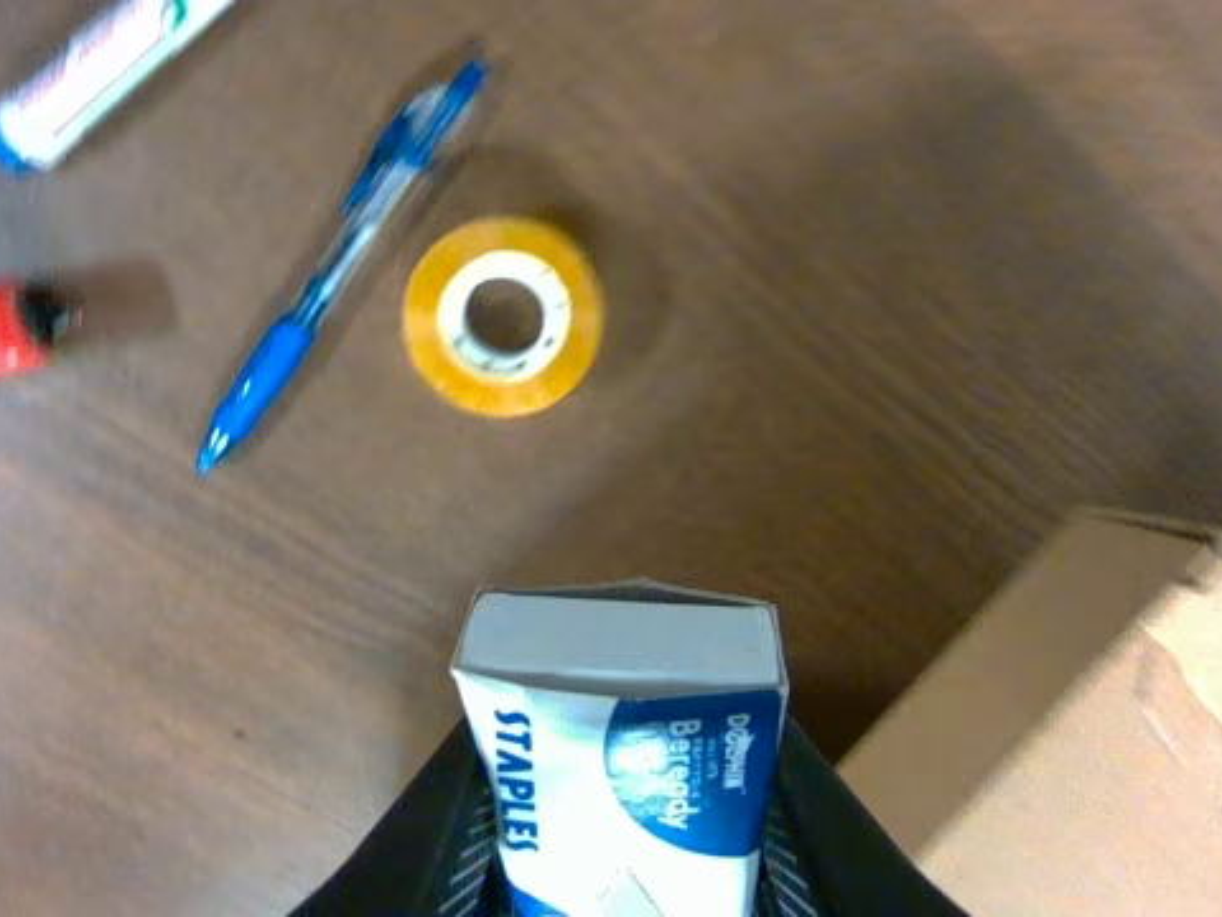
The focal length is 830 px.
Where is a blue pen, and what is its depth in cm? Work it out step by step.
Pixel: (423, 126)
Edge pixels: (196, 467), (464, 64)
Span in the image = sqrt((464 - 196)^2 + (467 - 64)^2) = 484 px
Real span ≈ 14.2 cm
Distance from the camera = focal length * real span / span in the image = 830 * 14.2 / 484 = 24.4 cm
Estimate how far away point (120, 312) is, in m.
0.241
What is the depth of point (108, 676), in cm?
27.6
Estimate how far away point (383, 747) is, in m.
0.293
